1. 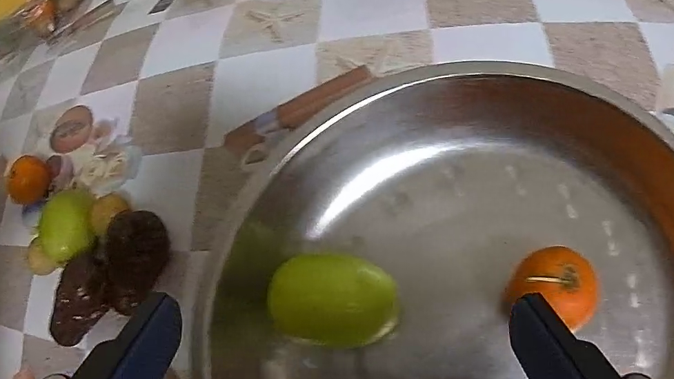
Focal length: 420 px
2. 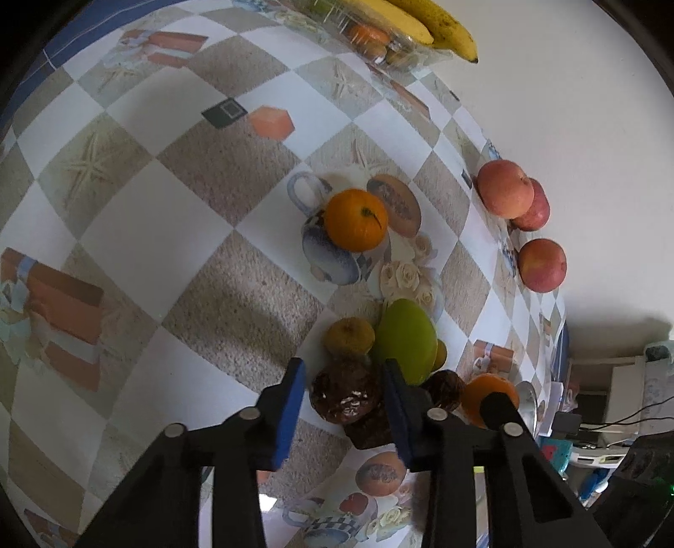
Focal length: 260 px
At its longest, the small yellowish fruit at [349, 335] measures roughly 29mm.
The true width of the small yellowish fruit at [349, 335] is 20mm.
